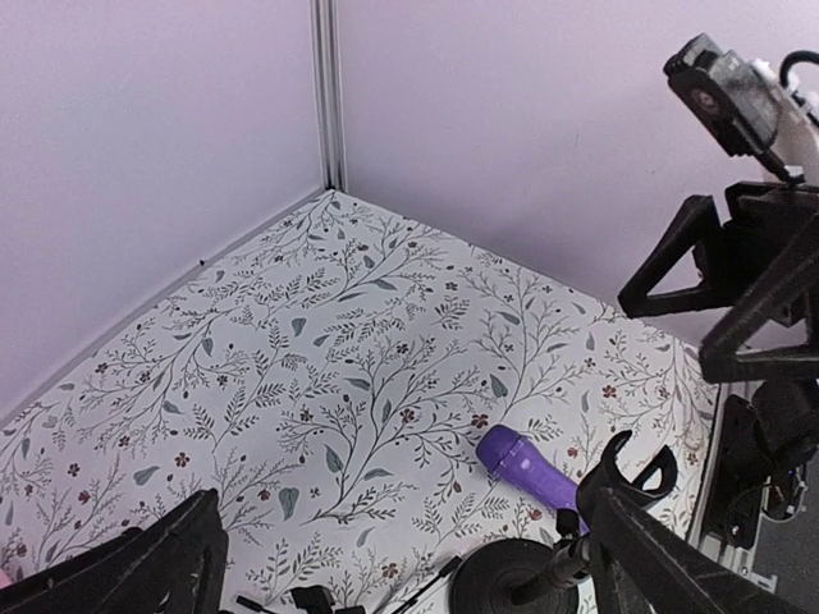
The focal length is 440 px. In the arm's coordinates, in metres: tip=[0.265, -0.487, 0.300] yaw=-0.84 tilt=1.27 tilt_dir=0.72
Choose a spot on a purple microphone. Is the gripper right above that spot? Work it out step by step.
Purple microphone: pixel (509, 457)
Going straight down, the gripper lands: below the image
Gap right in the image ≈ 0.102 m
Gap up in the image ≈ 0.137 m
Image right, in the arm's axes = (cos(yaw), sin(yaw)) = (cos(-0.84), sin(-0.84)) = (0.667, -0.745)
Image up, in the arm's axes = (-sin(yaw), cos(yaw)) = (0.745, 0.667)
Move = gap right × image right + gap up × image up = 0.102 × (0.667, -0.745) + 0.137 × (0.745, 0.667) = (0.170, 0.015) m
Goal = tip + move = (0.265, -0.487) + (0.170, 0.015) = (0.435, -0.472) m
Length of the move = √(0.170² + 0.015²) = 0.171 m
Lined up (within 0.02 m)? 0.171 ≥ 0.02, so no
